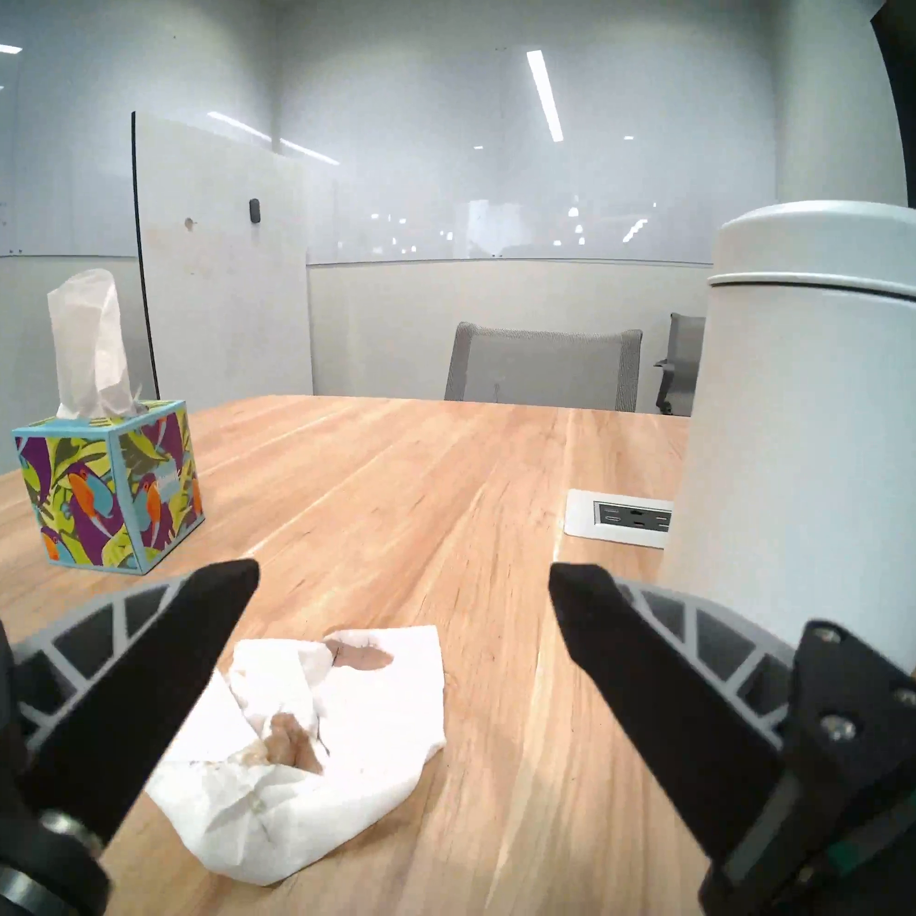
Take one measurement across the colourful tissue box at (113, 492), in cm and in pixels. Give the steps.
Real size ≈ 14.7 cm
Opposite edges: (33, 507), (196, 478)
Apparent size = sqrt((196 - 33)^2 + (507 - 478)^2) = 166 px
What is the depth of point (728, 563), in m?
0.198
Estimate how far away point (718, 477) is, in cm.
20.8
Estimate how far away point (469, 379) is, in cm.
115.0
